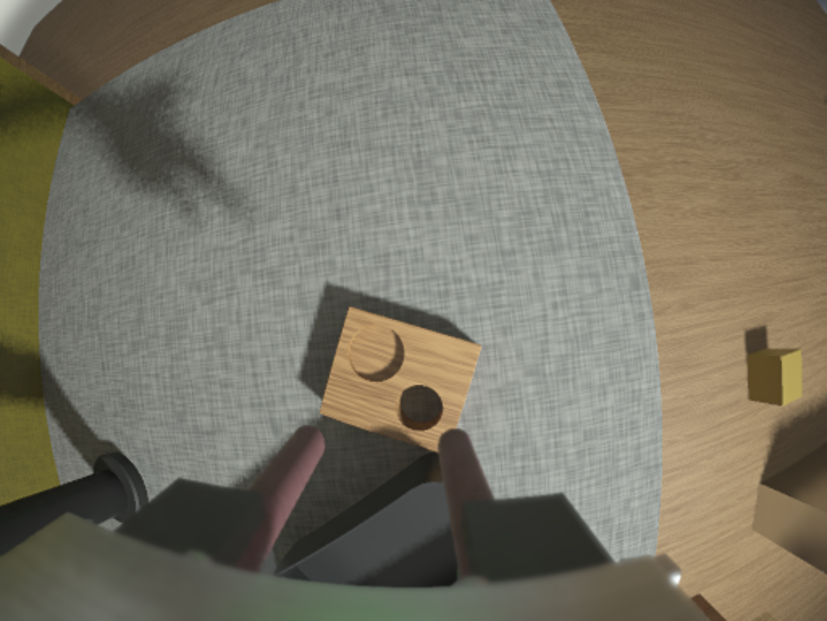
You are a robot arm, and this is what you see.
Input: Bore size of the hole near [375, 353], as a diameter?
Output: Approximately 0.04 meters.
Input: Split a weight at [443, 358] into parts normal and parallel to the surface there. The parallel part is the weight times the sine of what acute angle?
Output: Approximately 0°.
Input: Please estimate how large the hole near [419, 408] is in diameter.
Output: Approximately 0.04 meters.
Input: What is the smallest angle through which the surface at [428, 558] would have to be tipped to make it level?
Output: Approximately 0°.
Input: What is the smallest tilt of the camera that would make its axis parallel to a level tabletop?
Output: Approximately 83°.
